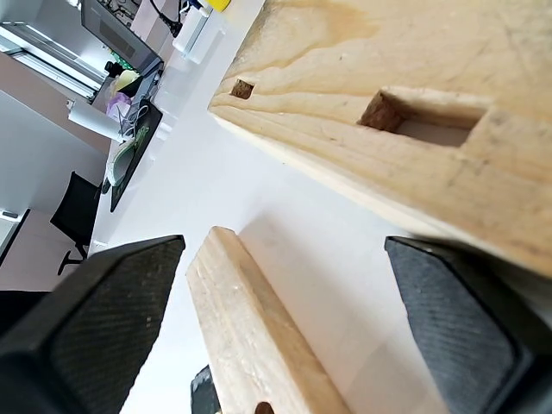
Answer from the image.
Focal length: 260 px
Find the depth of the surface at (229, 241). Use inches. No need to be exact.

5 in.

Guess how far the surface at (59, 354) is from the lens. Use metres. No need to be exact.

0.05 m.

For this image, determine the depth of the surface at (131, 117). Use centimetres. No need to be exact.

84 cm.

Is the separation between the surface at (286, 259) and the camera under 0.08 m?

No.

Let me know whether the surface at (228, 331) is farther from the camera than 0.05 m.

Yes.

